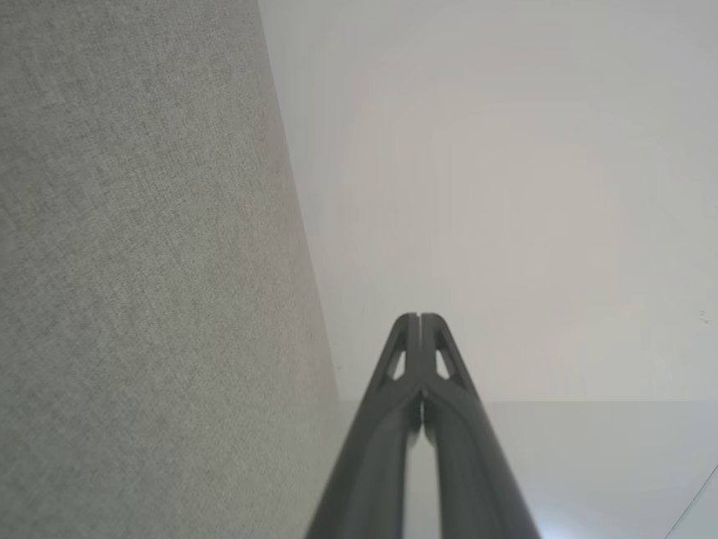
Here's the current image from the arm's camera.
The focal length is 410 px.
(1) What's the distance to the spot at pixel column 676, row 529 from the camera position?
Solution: approx. 84.5 cm
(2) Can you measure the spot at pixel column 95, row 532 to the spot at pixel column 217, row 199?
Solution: approx. 16.9 cm
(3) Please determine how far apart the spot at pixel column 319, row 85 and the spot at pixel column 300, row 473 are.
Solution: approx. 44.1 cm
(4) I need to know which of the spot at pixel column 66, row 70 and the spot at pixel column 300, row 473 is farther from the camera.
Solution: the spot at pixel column 300, row 473
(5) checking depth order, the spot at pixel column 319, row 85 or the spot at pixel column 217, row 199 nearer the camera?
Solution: the spot at pixel column 217, row 199
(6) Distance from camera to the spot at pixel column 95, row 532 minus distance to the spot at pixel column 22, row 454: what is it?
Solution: approx. 2.7 cm
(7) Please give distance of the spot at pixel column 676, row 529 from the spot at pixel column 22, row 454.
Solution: approx. 123.4 cm
